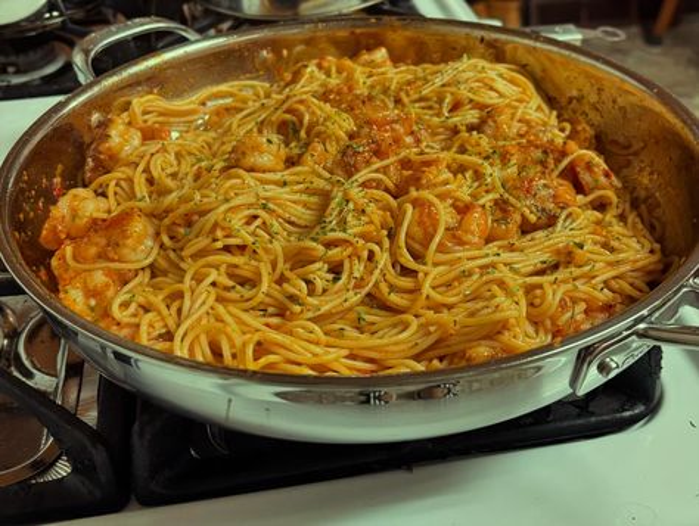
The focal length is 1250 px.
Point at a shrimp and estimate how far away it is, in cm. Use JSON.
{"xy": [102, 249], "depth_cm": 62.0}
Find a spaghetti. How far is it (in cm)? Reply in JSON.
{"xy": [351, 221], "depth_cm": 61.6}
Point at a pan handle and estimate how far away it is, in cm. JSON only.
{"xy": [118, 36], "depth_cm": 70.4}
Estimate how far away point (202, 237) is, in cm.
61.9
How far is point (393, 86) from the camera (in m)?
0.730
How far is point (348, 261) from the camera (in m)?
0.608
